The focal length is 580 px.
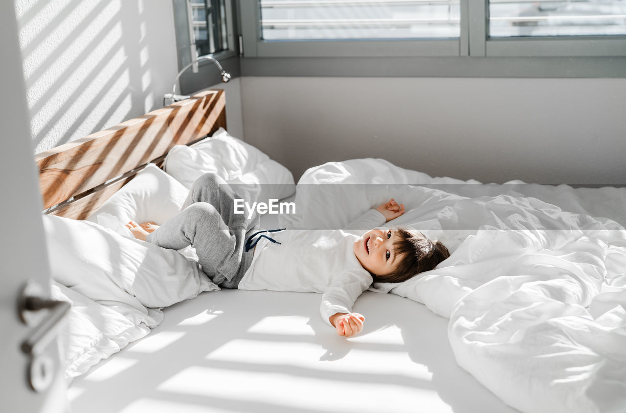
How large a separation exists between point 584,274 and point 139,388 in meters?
1.13

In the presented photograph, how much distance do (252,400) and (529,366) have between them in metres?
0.56

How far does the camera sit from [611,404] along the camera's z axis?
104 centimetres

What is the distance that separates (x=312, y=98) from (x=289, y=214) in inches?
42.4

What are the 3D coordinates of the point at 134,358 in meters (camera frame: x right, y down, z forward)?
(-0.43, 0.36, 1.39)

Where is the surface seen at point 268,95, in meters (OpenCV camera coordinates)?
(-0.24, -0.60, 3.15)

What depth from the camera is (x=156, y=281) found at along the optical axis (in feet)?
5.35

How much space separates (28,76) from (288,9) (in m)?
1.62

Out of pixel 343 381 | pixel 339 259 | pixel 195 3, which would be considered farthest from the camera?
pixel 195 3

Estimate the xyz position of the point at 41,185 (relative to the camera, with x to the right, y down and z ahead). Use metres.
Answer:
(-0.75, -0.06, 1.61)

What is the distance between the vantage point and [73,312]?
4.58 ft

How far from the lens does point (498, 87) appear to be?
275cm

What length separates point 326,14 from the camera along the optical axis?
117 inches

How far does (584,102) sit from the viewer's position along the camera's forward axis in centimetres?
263

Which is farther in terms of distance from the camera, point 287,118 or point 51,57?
point 287,118

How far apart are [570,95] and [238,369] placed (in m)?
2.08

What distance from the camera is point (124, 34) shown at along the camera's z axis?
221 centimetres

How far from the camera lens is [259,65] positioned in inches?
123

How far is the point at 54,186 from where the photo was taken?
5.48 ft

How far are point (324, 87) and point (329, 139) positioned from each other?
0.89 ft

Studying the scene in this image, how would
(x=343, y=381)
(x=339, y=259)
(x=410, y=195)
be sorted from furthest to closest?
(x=410, y=195)
(x=339, y=259)
(x=343, y=381)

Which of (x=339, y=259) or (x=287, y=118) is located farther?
(x=287, y=118)

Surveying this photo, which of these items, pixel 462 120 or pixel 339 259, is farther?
pixel 462 120
